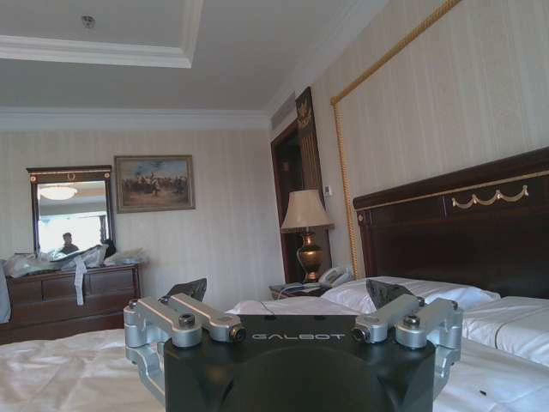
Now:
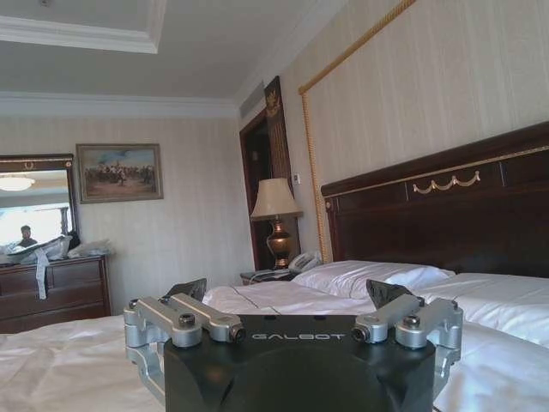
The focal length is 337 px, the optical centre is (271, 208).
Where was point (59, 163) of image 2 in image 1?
[98, 174]
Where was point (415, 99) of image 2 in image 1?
[454, 109]
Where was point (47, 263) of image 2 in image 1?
[85, 271]
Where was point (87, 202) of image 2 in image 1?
[123, 211]
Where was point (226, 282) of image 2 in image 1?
[255, 296]
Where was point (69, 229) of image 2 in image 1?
[106, 237]
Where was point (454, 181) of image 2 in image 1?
[498, 196]
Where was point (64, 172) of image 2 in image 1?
[103, 182]
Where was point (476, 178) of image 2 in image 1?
[524, 193]
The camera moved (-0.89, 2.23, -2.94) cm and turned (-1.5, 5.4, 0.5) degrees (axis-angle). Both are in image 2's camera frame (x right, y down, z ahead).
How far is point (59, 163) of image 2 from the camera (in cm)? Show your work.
In image 1: (98, 174)
Lens distortion: small
Corrected for the turn = (98, 174) rotated by (1.5, -5.4, -0.5) degrees = (55, 165)
Disparity in x = 55 - 59 = -4 px, too small to triangulate
Depth ≈ 325.6 cm
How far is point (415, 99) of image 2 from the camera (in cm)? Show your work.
In image 1: (454, 109)
Lens distortion: small
Corrected for the turn = (454, 109) rotated by (1.5, -5.4, -0.5) degrees = (415, 103)
Disparity in y = 103 - 99 = 4 px, too small to triangulate
Depth ≈ 165.5 cm
